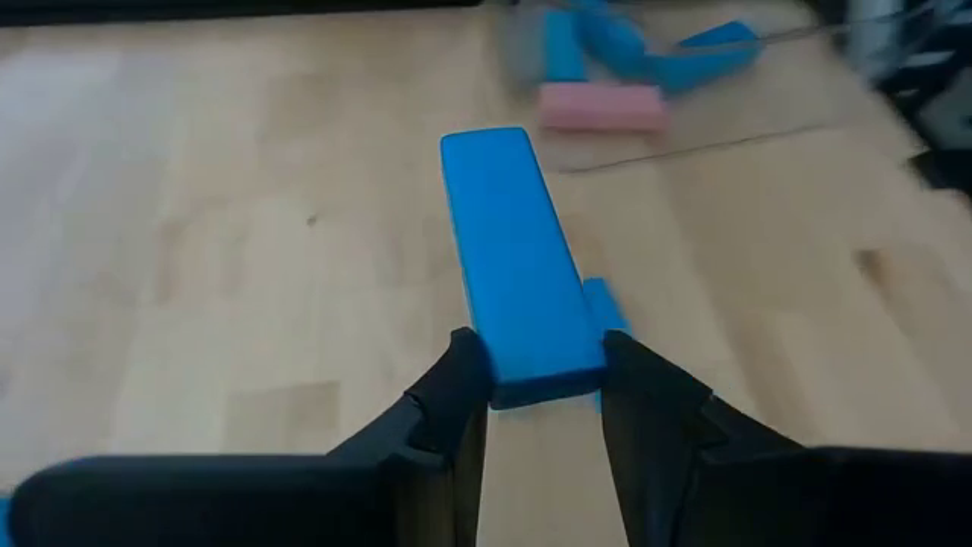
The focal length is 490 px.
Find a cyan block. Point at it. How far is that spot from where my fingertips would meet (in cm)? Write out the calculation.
Where the fingertips would meet: pixel (535, 364), depth ≈ 11.0 cm
Cyan block: pixel (535, 325), depth ≈ 10.2 cm
Forward = object depth - fingertip depth = 10.2 - 11.0 = -0.8 cm
Right of the fingertips ≈ -0.1 cm
Down from the fingertips ≈ -0.9 cm
Straight-line distance = √(forward² + right² + down²) = √((-0.8)² + (-0.1)² + (-0.9)²) = 1.2 cm
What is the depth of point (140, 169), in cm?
27.7
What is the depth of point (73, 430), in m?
0.204
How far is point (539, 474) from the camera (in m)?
0.206
